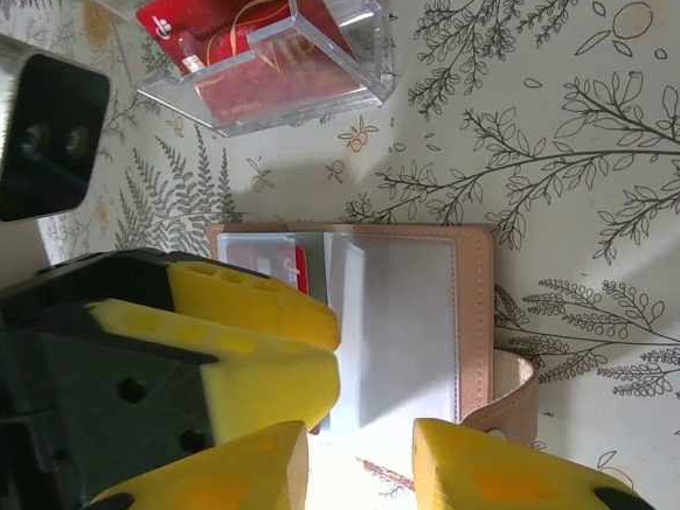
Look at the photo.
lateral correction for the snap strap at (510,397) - Right 4 cm.
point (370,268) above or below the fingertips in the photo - Above.
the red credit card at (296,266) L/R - Left.
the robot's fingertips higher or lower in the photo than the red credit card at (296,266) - Lower.
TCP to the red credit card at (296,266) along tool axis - 11 cm.
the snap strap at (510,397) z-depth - 12 cm.
